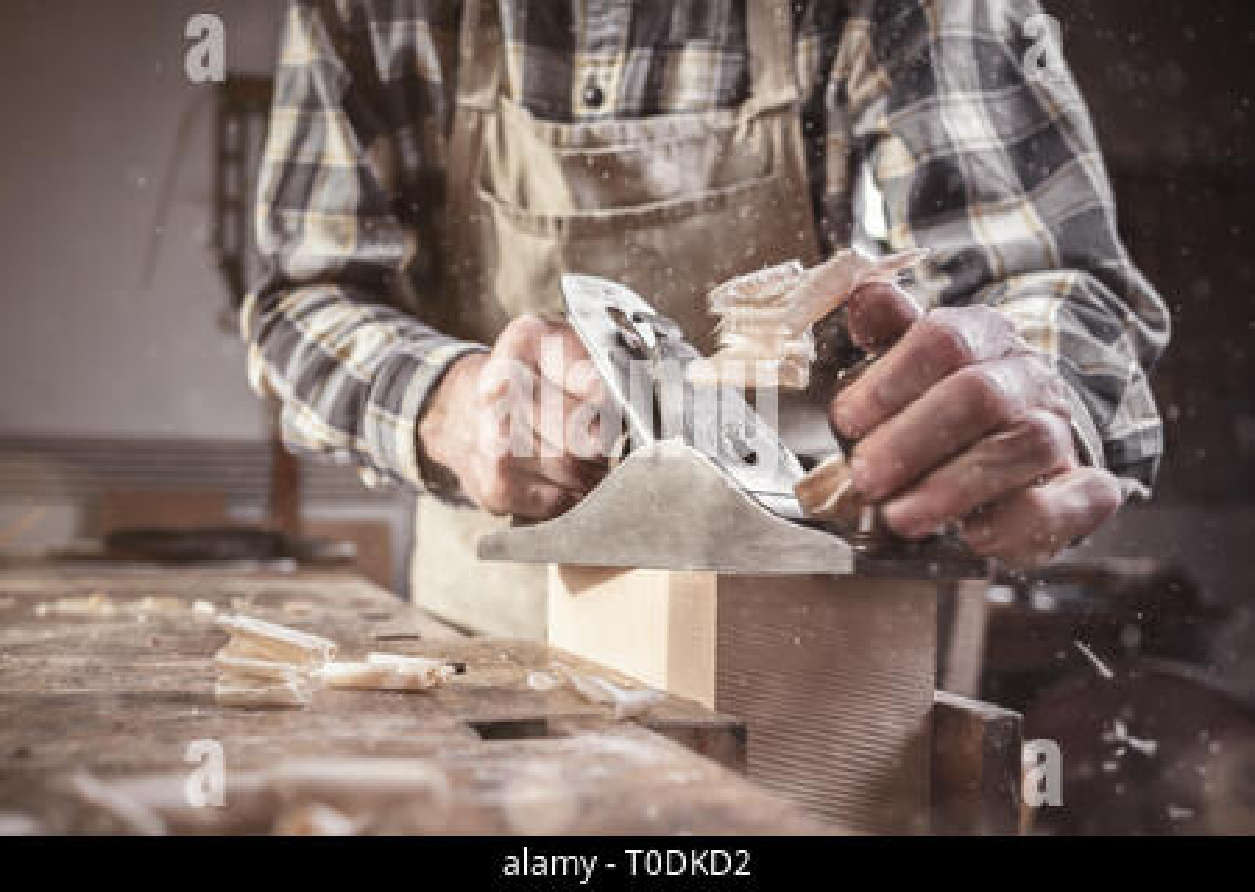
What distance is the wood shaving at [308, 667] from the camera at? Answer: Approx. 81.2 centimetres
I'd like to know the distance between the spot at pixel [1005, 65] and the wood shaving at [308, 667]. Answer: Approx. 60.4 centimetres
How much distance lies between the hand plane at [695, 472] and the curled wood shaving at [785, 316], point to point? Answer: Approx. 8.1 centimetres
What is the distance between the spot at pixel [712, 18] and the spot at pixel [620, 62], measured point to point? Answer: Approx. 6.6 centimetres
How far off is the curled wood shaving at [785, 316] from whoever took this picture? Answer: Approx. 81.6 centimetres
For this photo, is the spot at pixel [1041, 168] or the hand plane at [695, 472] closer to the camera? Answer: The hand plane at [695, 472]
From this vantage point, how far off is the spot at pixel [1005, 65]? Answer: Approx. 114.3 centimetres
